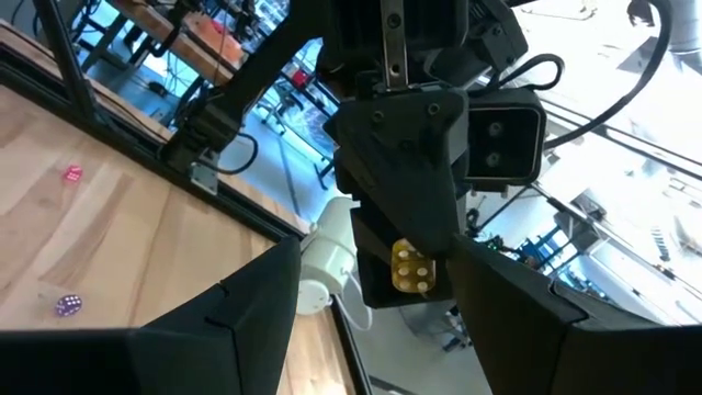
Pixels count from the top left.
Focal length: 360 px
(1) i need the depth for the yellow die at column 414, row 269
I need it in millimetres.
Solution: 116 mm
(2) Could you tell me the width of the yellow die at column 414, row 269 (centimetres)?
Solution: 1.4 cm
